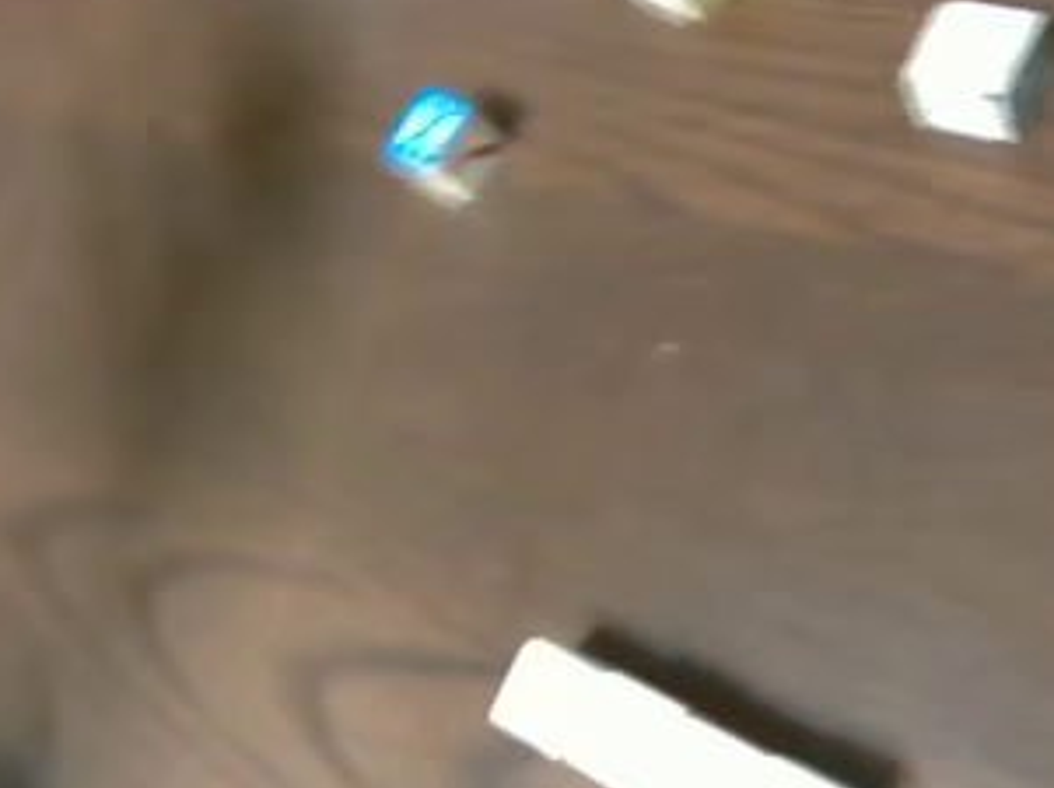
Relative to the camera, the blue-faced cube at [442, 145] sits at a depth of 45 cm.
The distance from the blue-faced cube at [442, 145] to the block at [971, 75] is 20 cm.
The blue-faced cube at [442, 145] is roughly 4 cm across.
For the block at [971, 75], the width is 4 cm.
